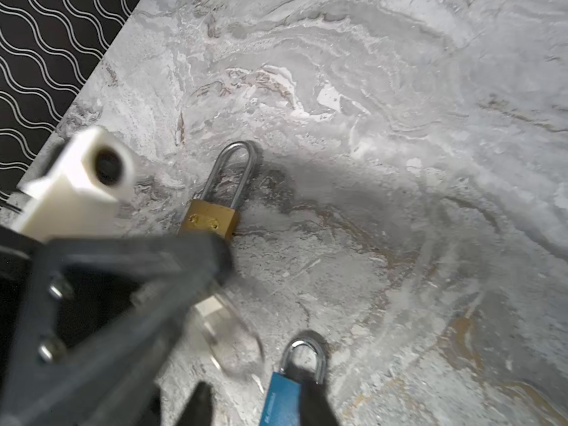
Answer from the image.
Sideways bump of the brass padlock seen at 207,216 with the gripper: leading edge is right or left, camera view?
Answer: left
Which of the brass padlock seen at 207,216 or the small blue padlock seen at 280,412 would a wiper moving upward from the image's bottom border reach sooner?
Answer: the small blue padlock
